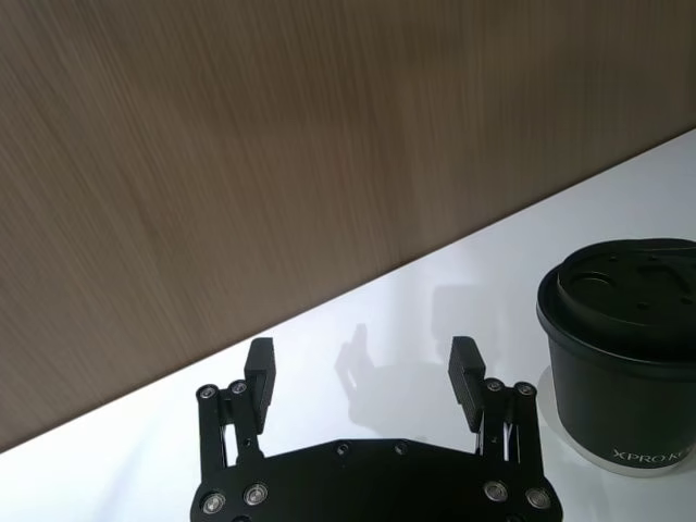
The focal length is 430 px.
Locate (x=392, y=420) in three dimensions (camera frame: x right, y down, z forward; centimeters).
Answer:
(3.1, 10.7, 29.1)

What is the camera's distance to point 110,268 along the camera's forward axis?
0.328m

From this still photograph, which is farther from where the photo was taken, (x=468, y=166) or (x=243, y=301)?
(x=468, y=166)

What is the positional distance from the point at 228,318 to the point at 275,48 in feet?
0.756

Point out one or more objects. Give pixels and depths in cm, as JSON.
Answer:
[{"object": "cup", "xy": [625, 360], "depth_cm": 17.5}]

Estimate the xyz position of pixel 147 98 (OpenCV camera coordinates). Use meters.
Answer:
(-0.140, -0.116, 0.297)

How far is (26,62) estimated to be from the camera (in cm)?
26.2

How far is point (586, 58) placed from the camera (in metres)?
0.472

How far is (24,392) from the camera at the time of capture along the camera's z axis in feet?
1.096

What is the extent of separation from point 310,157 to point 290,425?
0.217m

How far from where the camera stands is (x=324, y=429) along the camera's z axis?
298 millimetres

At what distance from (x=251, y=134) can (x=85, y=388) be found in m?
0.253

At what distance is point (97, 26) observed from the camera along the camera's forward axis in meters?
0.271

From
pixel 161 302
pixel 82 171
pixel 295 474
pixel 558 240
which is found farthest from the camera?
pixel 558 240

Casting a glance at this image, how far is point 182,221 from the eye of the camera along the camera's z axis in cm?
34.0

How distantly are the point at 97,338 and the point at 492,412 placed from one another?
1.055ft

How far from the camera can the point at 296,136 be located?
1.169ft
